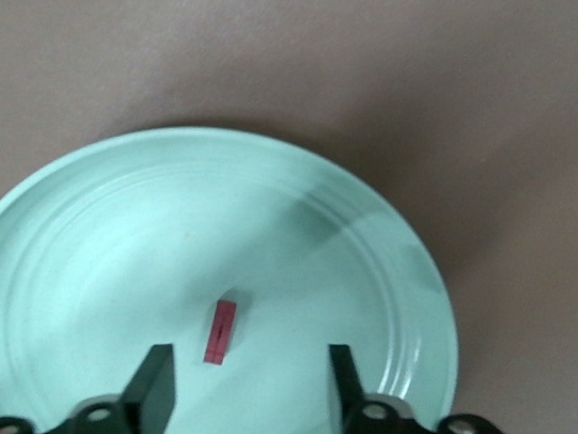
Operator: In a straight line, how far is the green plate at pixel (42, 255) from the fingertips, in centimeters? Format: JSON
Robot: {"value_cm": 9.1}
